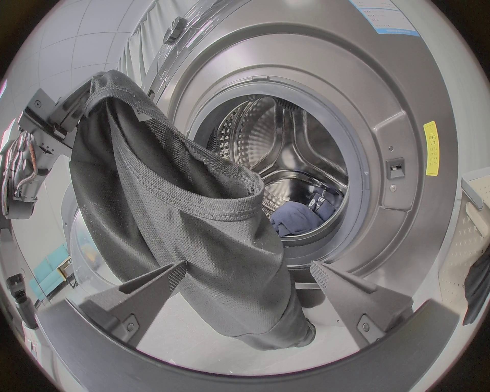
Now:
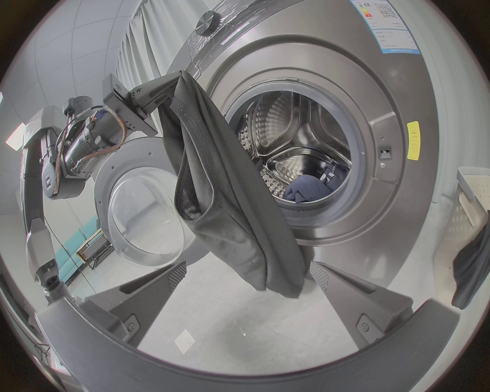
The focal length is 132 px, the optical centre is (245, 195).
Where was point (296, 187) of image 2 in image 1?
[279, 217]
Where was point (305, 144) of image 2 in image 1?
[291, 167]
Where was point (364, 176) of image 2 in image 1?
[367, 204]
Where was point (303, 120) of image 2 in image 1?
[287, 140]
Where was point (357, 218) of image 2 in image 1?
[357, 257]
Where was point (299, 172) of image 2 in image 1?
[286, 198]
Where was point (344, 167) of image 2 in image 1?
[335, 190]
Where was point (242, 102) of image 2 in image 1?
[209, 112]
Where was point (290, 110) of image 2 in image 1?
[274, 131]
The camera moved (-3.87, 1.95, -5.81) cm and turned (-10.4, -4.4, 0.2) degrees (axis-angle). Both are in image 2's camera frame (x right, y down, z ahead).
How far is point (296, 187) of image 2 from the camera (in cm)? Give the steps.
In image 1: (279, 217)
Lens distortion: small
Without the rotation = (279, 217) rotated by (10.4, 4.4, -0.2) degrees = (290, 193)
Parallax in x = 290 - 296 = -6 px, too small to triangulate
Estimated depth ≈ 36.0 cm
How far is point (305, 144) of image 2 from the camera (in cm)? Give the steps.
In image 1: (291, 167)
Lens distortion: too large to triangulate
Estimated depth ≈ 45.4 cm
